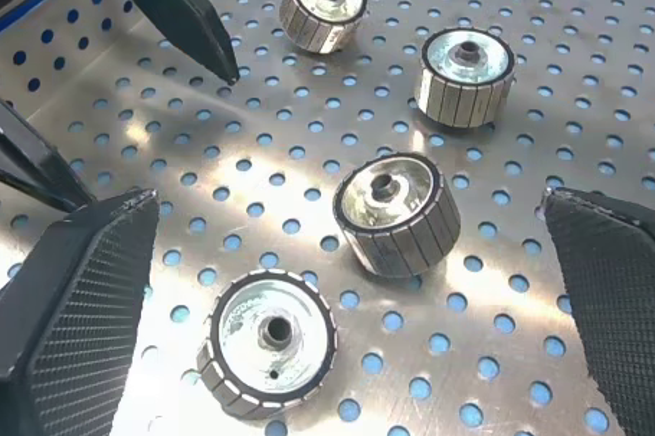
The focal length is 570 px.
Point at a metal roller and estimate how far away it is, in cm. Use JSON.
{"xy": [398, 216], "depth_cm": 18.1}
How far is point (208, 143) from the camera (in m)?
0.245
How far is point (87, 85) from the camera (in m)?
0.273
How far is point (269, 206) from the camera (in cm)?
22.3
